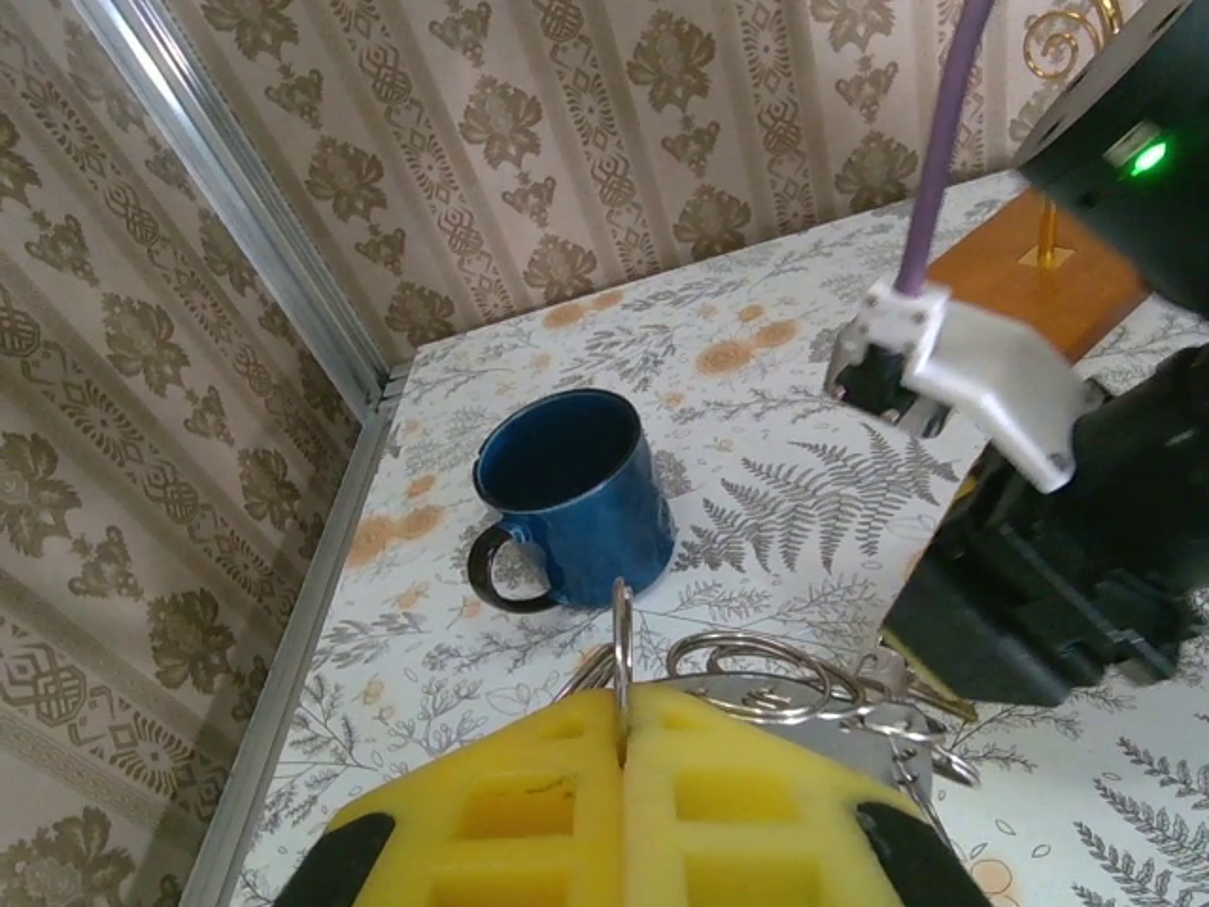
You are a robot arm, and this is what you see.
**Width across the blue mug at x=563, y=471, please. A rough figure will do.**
Somewhere near 0.09 m.

